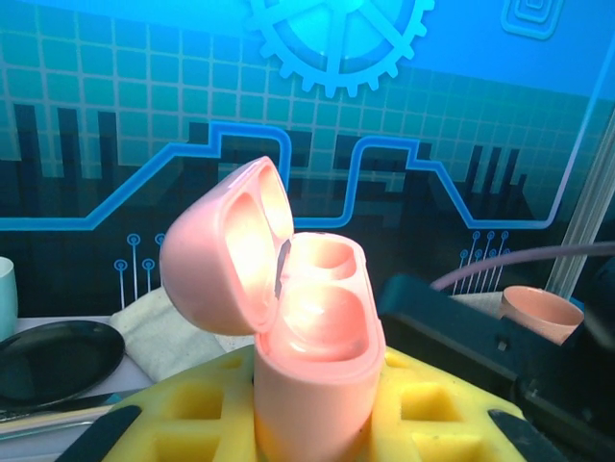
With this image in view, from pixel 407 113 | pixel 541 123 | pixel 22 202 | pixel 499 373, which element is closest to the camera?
pixel 499 373

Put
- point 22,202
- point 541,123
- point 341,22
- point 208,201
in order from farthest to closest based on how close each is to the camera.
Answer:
point 541,123, point 341,22, point 22,202, point 208,201

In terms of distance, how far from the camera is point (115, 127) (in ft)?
1.55

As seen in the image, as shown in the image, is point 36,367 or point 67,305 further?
point 67,305

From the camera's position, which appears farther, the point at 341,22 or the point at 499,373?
the point at 341,22

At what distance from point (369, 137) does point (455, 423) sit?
22.13 inches

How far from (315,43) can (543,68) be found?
0.42 m

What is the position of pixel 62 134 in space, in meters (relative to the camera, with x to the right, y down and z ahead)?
(-0.301, -0.118, 0.456)

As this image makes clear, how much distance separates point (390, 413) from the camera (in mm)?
60

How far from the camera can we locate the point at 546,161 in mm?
719

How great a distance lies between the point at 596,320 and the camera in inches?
5.17

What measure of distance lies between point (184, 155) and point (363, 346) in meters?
0.50

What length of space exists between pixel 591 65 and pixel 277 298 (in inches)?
33.73

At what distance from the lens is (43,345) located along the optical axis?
45.9 centimetres

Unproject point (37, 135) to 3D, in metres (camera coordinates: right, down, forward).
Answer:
(-0.327, -0.115, 0.448)

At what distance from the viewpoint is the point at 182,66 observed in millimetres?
472

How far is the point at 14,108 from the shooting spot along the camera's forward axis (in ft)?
1.42

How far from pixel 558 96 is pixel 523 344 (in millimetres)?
715

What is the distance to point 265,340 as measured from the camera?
59 mm

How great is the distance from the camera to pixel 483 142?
658 mm

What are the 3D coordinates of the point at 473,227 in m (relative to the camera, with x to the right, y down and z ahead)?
(0.320, -0.005, 0.719)

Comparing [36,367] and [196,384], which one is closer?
[196,384]

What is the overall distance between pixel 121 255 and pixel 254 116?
0.889 feet
